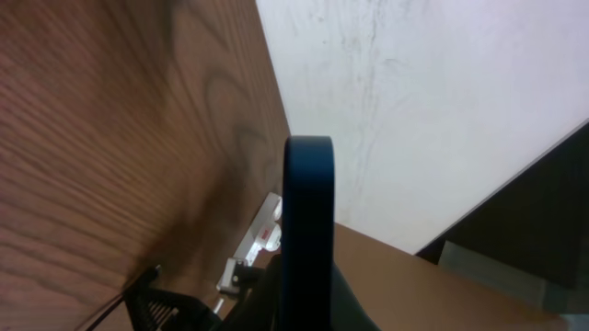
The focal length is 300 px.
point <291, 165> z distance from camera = 2.7in
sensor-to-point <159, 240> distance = 13.3in
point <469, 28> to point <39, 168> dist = 13.7in
